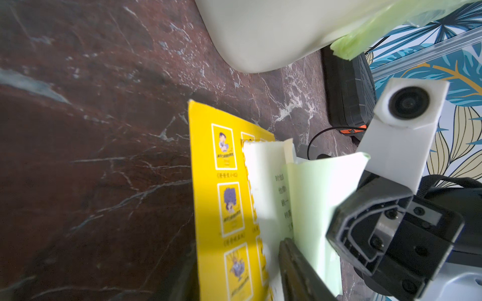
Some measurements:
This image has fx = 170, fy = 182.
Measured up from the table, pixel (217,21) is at 1.9 cm.
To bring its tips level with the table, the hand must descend 5.4 cm.
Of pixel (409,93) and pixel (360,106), pixel (409,93) is higher.
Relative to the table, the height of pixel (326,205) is 9.5 cm.
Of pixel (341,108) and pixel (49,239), pixel (341,108) is higher.
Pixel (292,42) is 7.0 cm above the table.
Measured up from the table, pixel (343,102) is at 4.1 cm.
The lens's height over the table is 12.7 cm.
